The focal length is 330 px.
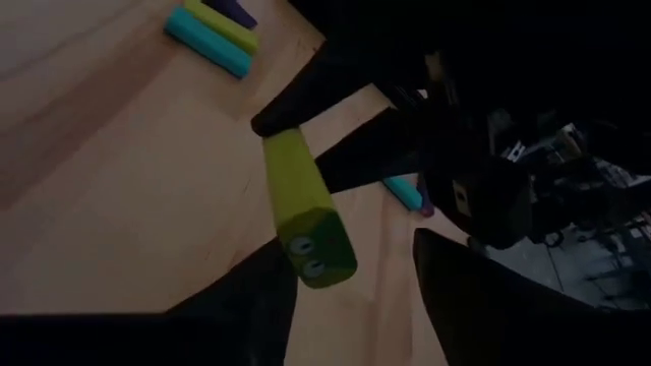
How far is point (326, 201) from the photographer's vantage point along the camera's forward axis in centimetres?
7.7

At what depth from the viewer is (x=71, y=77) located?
20.6 centimetres

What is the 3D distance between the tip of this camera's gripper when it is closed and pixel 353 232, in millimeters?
215

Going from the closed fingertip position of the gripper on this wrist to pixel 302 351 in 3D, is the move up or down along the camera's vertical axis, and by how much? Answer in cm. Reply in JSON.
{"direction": "down", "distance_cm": 9.4}

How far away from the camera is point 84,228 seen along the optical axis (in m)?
0.173

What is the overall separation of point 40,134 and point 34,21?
0.279ft

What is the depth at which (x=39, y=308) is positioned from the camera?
0.147 meters

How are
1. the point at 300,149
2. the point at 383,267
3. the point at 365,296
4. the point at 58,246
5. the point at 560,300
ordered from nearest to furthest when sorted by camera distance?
the point at 560,300
the point at 300,149
the point at 58,246
the point at 365,296
the point at 383,267

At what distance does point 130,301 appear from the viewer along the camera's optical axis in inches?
6.76

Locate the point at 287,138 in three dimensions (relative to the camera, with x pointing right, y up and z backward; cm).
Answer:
(-1.3, 1.6, -10.9)

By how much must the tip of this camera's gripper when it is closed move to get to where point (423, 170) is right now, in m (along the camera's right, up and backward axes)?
(0.031, 0.026, -0.033)

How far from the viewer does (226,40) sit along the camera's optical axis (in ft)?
1.022

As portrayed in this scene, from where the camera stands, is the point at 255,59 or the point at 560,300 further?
the point at 255,59

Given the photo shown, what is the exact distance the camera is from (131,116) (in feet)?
0.726

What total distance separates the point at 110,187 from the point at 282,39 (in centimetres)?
29.0

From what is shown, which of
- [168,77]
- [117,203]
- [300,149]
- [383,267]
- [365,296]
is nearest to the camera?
[300,149]

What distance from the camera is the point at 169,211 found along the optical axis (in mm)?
209

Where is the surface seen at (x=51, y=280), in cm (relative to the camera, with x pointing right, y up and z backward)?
(-13.1, -4.5, -15.4)

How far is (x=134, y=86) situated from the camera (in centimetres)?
23.4

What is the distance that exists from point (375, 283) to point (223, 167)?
0.173 meters

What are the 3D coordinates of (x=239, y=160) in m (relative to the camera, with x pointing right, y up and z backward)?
(-0.072, 0.021, -0.268)

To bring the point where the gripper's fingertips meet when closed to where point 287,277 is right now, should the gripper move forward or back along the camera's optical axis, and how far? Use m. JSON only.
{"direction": "back", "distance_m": 0.024}

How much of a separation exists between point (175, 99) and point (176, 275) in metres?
0.137

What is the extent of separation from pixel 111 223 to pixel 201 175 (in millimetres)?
69

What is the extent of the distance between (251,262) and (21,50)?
8.75 inches

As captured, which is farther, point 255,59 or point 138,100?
point 255,59
